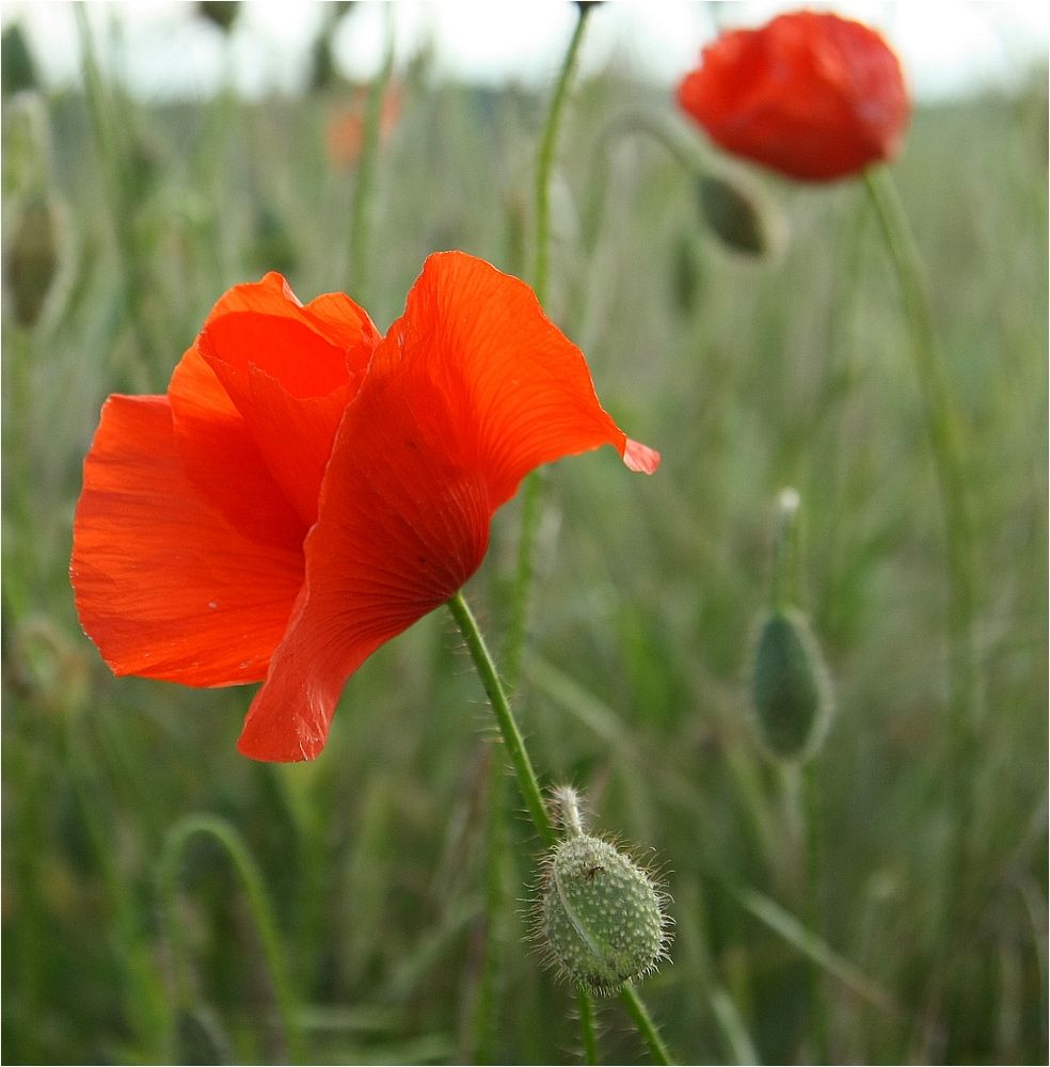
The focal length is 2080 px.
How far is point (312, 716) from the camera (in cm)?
24.0
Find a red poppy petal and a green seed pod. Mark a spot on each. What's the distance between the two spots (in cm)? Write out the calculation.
Red poppy petal: pixel (426, 479), depth ≈ 25.0 cm
Green seed pod: pixel (600, 913), depth ≈ 23.5 cm
Offset in the image plane ≈ 5.3 cm
Depth offset = 25.0 − 23.5 = 1.5 cm
Distance = √(offset in the image plane² + depth offset²) = √(5.3² + 1.5²) = 5.5 cm
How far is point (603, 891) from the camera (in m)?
0.236
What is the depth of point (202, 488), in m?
0.264
